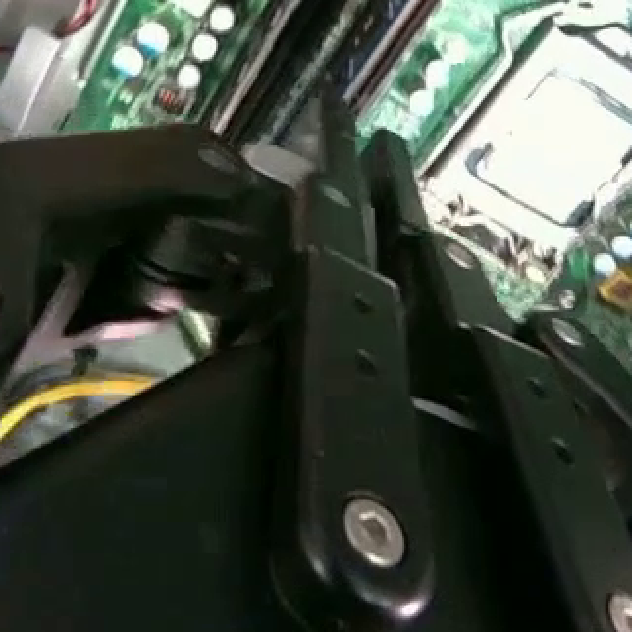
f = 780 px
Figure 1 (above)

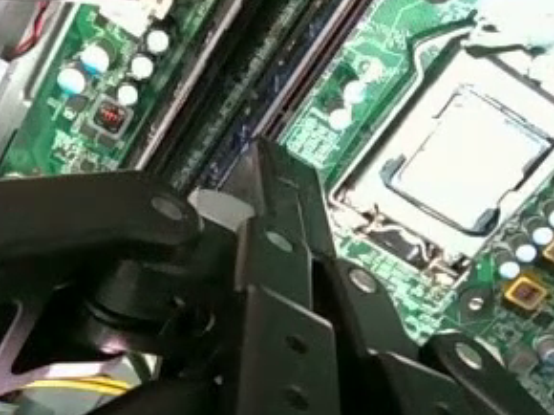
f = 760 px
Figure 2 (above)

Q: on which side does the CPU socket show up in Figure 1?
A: Right.
